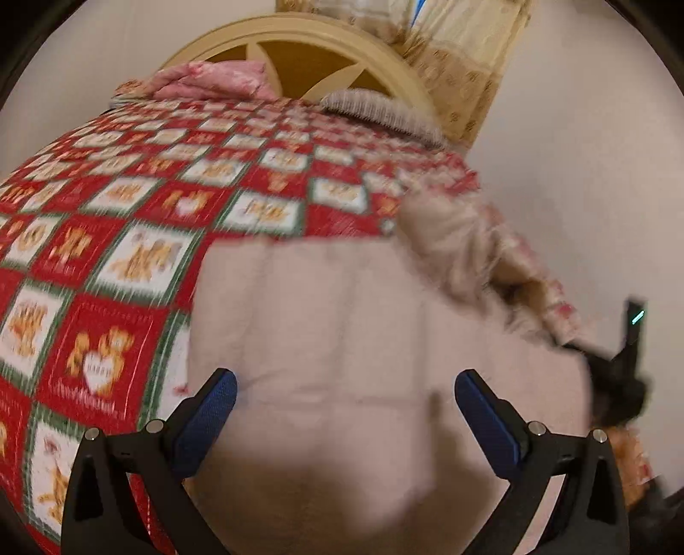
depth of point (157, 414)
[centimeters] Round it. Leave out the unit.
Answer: 10
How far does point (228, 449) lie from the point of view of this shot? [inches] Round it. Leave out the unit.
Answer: 4
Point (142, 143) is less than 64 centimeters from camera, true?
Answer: yes
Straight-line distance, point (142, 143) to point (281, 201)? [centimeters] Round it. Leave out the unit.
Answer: 33
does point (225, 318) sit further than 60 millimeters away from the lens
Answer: yes
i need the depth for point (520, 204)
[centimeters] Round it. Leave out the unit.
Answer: 128
